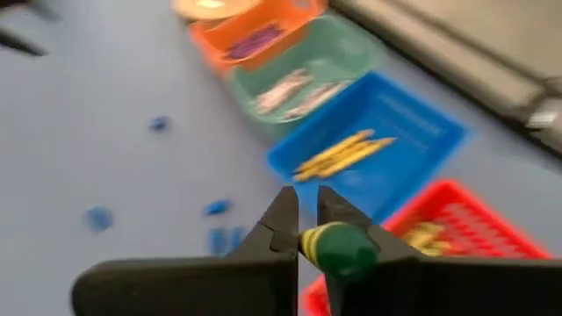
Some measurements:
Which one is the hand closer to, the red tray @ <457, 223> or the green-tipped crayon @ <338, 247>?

the green-tipped crayon

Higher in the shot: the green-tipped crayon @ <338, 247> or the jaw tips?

the jaw tips

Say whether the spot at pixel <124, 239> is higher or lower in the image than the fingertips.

lower

